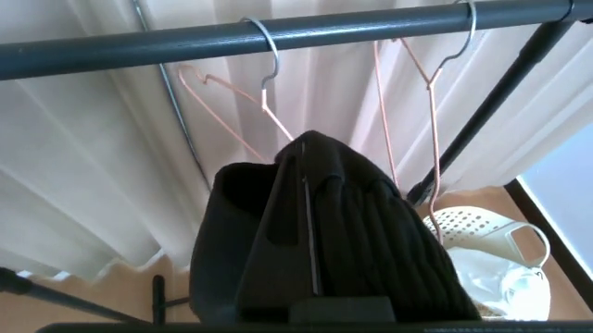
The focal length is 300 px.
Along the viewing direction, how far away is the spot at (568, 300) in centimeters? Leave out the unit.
126.7
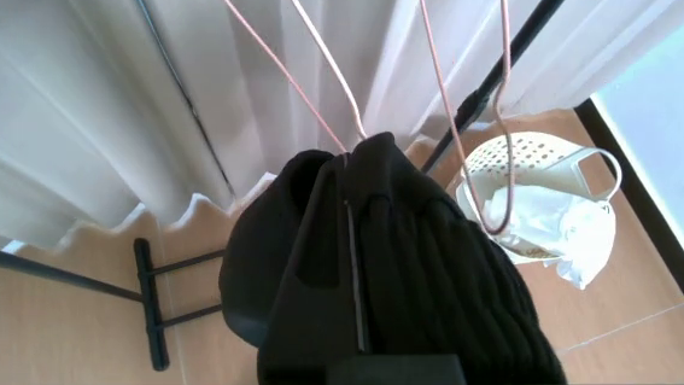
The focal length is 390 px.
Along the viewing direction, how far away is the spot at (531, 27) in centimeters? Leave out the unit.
43.8
